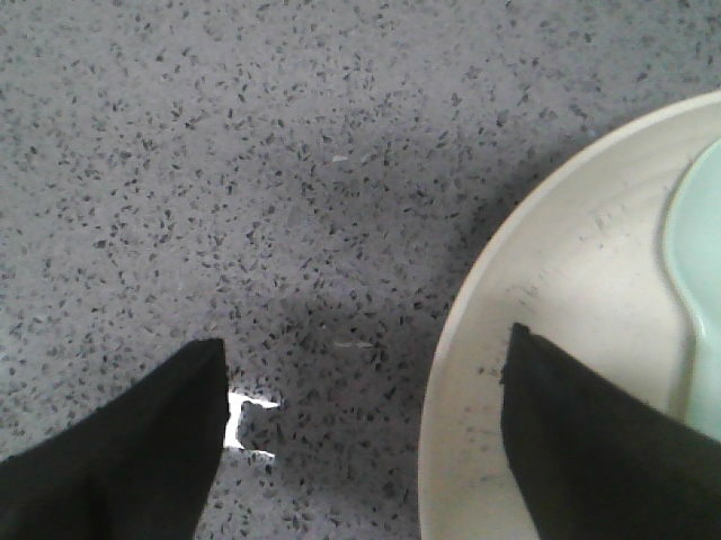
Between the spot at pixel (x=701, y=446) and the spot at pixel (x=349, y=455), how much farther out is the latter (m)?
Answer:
0.090
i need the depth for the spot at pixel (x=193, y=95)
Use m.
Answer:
0.185
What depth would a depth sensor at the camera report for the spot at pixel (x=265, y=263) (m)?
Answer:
0.174
